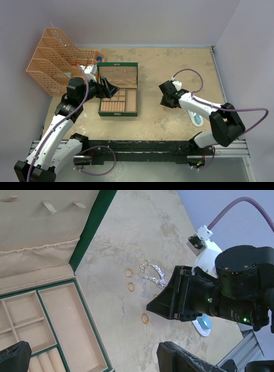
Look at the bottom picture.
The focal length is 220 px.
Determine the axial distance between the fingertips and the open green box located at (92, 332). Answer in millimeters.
Around 130 mm forward.
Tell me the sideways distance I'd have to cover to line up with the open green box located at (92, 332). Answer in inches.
I'd say 0.7 in left.
